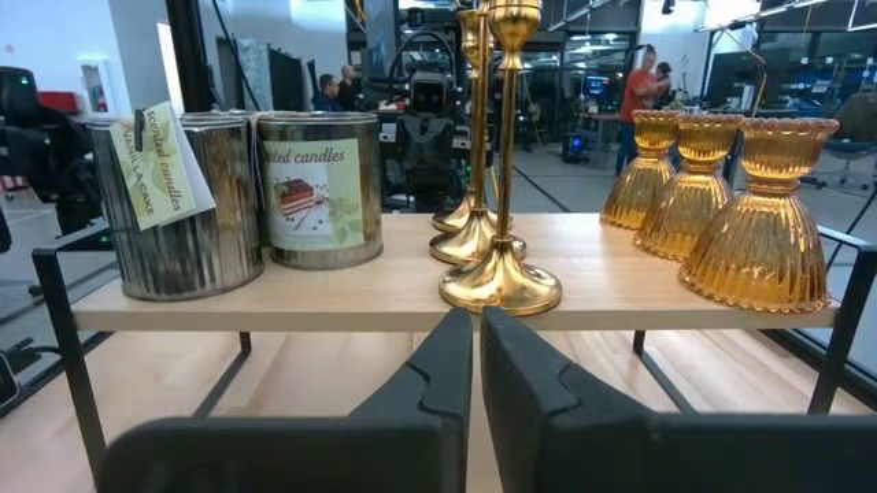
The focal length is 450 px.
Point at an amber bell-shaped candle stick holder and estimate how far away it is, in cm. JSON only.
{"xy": [754, 267], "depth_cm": 23.3}
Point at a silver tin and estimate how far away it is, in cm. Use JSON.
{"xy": [333, 132], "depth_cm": 25.6}
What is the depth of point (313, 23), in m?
4.817
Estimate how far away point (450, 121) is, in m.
0.543
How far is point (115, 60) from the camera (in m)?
4.323
